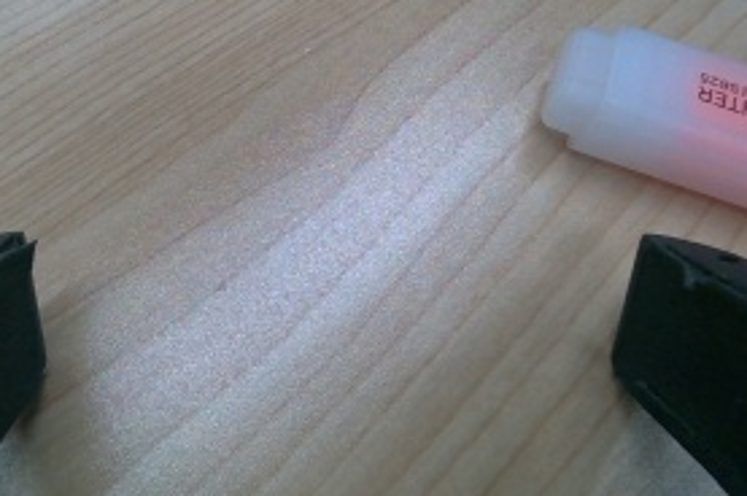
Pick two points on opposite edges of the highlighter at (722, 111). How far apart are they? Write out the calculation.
True size ≈ 2.3 cm
Opposite edges: (697, 189), (739, 64)
Apparent size = √((739 - 697)² + (189 - 64)²) = 132 px
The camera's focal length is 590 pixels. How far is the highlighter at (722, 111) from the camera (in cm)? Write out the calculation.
Distance from the camera = focal length × true size / apparent size = 590 × 2.3 / 132 = 10.3 cm
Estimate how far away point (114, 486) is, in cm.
8.8
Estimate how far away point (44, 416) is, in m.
0.092
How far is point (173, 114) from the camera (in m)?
0.115
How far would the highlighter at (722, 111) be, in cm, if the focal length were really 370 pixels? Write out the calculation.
Distance from the camera = focal length × true size / apparent size = 370 × 2.3 / 132 = 6.4 cm
